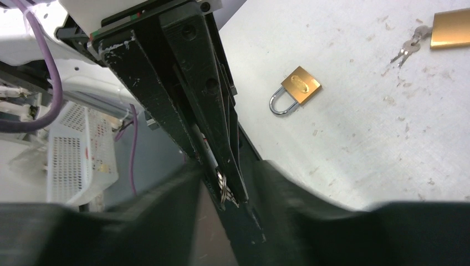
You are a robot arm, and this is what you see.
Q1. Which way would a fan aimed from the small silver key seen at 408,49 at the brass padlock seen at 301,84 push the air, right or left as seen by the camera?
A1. left

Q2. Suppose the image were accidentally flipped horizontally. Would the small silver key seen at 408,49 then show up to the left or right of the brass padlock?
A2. left

